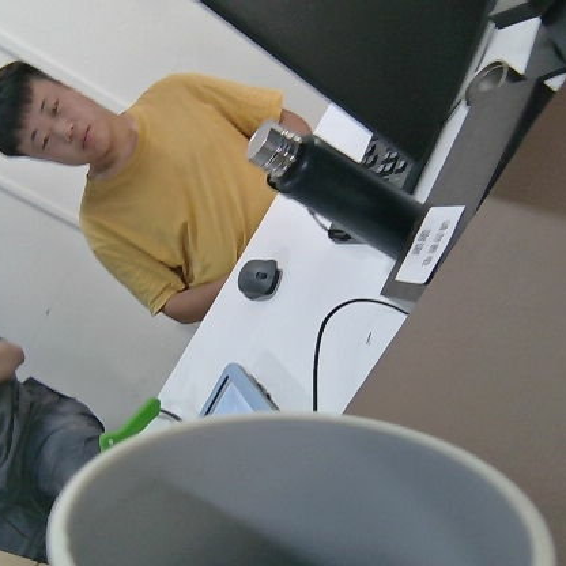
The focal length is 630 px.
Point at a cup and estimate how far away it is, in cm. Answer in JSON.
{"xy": [260, 531], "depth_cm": 15.2}
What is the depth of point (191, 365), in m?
1.175
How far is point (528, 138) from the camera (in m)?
0.477
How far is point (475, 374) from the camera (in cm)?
42.8
